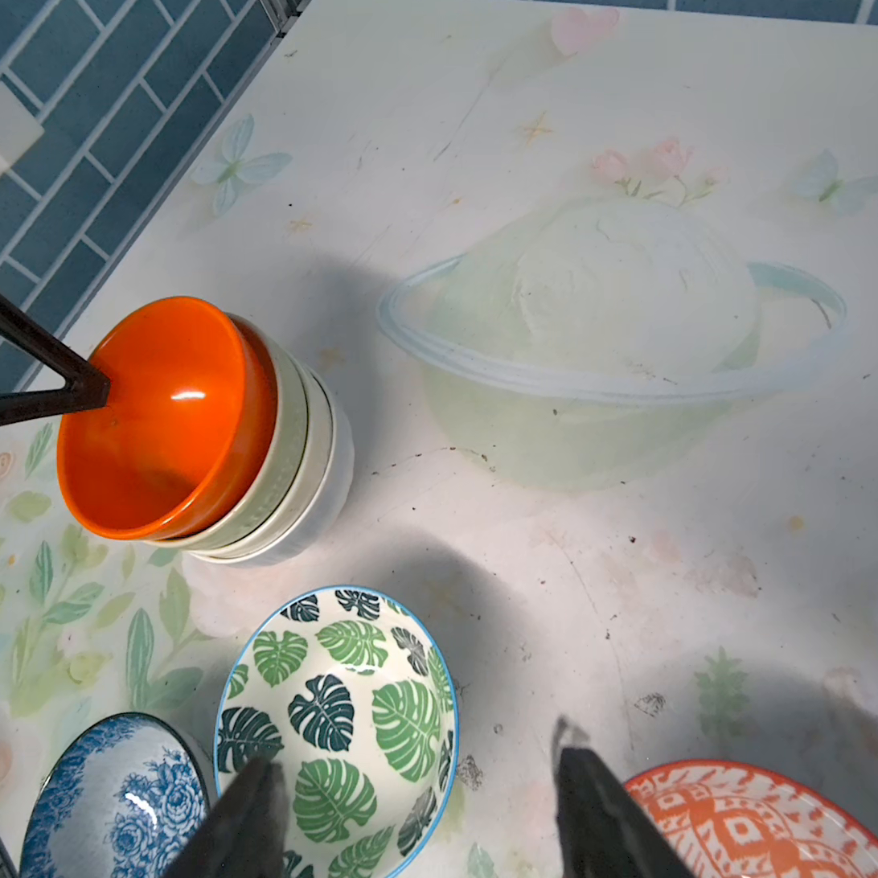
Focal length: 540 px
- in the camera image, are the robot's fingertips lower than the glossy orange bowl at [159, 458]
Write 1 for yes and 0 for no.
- 1.
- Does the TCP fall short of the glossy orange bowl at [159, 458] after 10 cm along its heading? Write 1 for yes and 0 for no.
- 1
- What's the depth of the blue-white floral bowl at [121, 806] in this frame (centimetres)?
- Approx. 30.9 cm.
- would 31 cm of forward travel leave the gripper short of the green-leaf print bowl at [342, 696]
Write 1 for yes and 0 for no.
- 0
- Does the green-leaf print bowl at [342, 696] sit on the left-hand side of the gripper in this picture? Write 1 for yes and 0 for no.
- 1
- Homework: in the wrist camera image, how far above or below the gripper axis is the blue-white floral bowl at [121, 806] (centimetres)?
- 21.4 cm down.
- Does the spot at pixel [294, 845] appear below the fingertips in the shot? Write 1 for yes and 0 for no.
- 1.
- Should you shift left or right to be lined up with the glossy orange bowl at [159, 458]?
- Left.
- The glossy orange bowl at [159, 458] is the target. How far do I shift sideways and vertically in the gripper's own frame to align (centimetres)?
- 13.8 cm left / 4.5 cm down.
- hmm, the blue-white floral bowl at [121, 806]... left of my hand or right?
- Left.
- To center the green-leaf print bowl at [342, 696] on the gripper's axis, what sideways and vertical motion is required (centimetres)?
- 3.6 cm left / 15.1 cm down.
